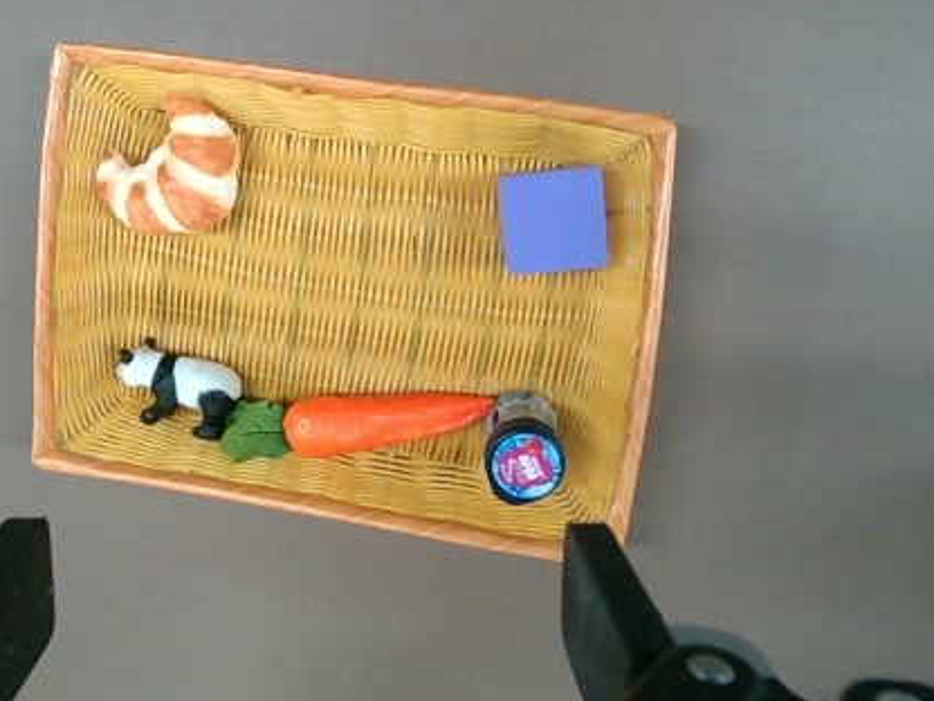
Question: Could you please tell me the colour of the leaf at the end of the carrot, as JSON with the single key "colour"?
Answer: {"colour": "green"}

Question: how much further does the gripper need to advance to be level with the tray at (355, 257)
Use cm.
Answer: It's 44.4 cm.

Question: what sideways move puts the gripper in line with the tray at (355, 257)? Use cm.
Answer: Estimate: 0.5 cm right.

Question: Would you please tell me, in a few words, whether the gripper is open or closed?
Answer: The gripper is open.

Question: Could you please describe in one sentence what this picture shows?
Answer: A wicker basket on a grey surface holds a croissant, a purple-blue square block, a panda figurine, a carrot and a small jar with a black lid, with the black gripper fingers visible at the bottom of the view.

